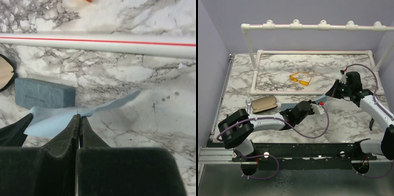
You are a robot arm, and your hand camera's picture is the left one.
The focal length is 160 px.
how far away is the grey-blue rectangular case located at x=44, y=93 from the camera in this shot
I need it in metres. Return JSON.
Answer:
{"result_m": 0.314}
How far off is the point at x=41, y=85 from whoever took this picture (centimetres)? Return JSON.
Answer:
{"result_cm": 31.7}
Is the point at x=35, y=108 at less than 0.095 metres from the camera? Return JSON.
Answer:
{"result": false}
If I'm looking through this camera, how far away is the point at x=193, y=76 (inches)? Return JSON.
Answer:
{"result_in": 8.4}
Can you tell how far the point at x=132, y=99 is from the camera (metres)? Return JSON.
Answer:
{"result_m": 0.259}
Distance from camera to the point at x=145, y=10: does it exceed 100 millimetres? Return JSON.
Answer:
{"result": true}
